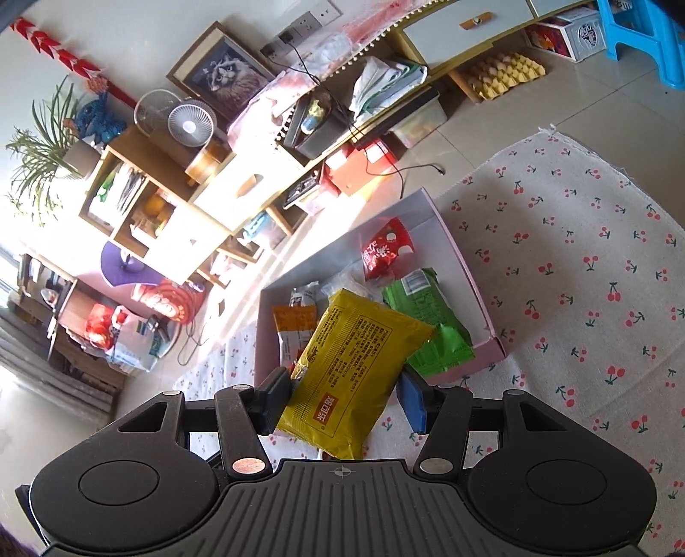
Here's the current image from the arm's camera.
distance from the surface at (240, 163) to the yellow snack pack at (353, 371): 100cm
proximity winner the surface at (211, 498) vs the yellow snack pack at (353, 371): The surface at (211, 498)
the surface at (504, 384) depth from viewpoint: 22cm
